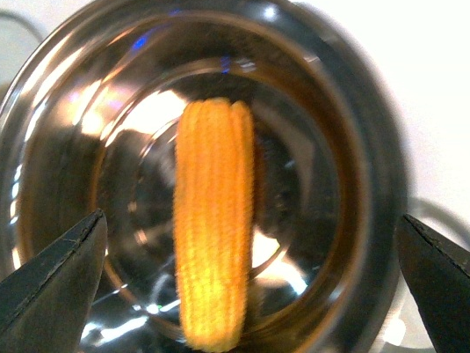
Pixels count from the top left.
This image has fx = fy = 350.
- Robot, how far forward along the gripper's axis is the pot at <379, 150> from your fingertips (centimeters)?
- For the fingertips to be even with the pot at <379, 150>, the arm must advance 6.1 centimetres.
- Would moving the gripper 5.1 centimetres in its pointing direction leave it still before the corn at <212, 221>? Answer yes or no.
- Yes.
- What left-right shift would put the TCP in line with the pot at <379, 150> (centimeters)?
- The side offset from the fingertips to the pot at <379, 150> works out to 6.4 centimetres to the right.
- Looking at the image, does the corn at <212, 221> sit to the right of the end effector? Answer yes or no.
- No.
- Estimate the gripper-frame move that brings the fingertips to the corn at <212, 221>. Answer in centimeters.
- The hand-frame displacement from the fingertips to the corn at <212, 221> is 1.4 centimetres to the left, 8.6 centimetres down and 9.6 centimetres forward.
